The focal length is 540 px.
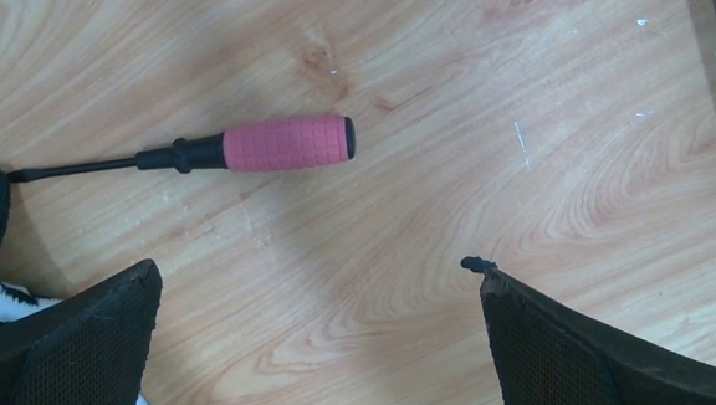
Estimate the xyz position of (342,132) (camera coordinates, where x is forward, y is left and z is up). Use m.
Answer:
(0.223, 0.007, 0.029)

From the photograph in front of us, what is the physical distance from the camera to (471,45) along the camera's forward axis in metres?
0.24

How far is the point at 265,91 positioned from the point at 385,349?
0.14 metres

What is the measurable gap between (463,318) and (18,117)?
0.761 ft

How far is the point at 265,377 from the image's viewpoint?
0.27m

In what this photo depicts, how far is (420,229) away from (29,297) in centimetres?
18.2

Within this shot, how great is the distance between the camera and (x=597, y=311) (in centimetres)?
27.4

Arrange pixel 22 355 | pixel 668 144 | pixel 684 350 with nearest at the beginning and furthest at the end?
pixel 22 355 → pixel 668 144 → pixel 684 350

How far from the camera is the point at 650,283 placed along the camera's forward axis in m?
0.27

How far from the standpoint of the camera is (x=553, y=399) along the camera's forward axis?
105 millimetres

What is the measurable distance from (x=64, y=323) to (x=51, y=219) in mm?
177

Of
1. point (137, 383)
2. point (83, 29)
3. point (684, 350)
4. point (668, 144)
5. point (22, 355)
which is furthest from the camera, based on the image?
point (684, 350)

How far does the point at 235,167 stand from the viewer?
22.8cm

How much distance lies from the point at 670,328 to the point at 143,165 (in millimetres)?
269

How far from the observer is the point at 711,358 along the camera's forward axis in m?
0.28

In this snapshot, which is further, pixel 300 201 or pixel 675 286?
pixel 675 286

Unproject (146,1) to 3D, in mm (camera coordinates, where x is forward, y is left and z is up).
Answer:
(225, 92, 87)

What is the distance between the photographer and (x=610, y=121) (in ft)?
0.82

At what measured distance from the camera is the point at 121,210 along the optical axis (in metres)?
0.25

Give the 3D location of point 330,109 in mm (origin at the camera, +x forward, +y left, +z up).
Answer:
(242, 13, 42)

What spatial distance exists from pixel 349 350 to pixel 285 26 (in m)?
0.16

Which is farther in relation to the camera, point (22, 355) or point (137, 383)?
point (137, 383)

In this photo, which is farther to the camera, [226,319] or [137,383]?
[226,319]
